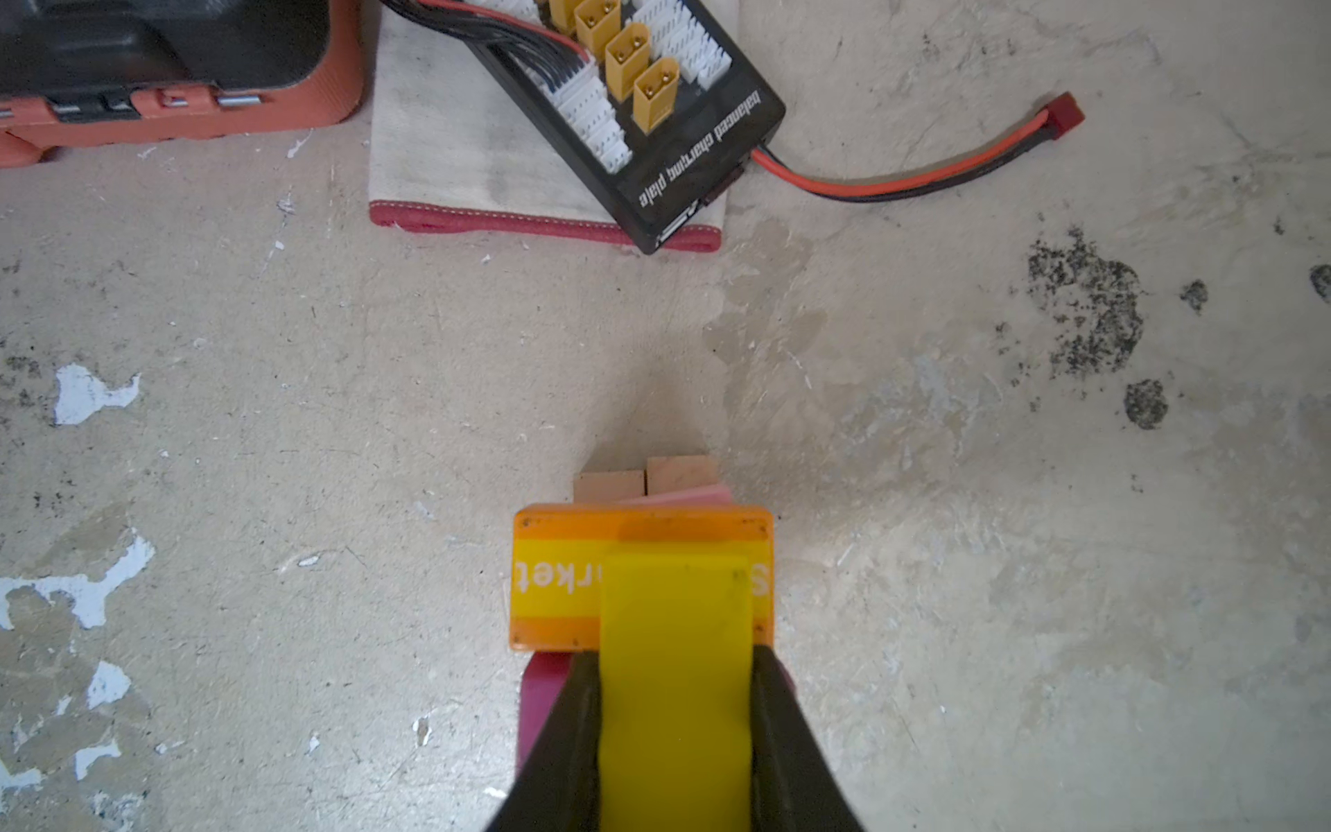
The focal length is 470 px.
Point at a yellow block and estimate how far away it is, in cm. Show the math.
Position in the image: (676, 602)
Edges: (601, 687), (748, 688)
Span in pixels = √((748 − 601)² + (688 − 687)²) = 147 px
Real span ≈ 2.5 cm
Distance from the camera = focal length × real span / span in pixels = 470 × 2.5 / 147 = 8.0 cm
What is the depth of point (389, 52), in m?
0.170
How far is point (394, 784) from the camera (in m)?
0.167
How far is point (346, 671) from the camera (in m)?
0.169
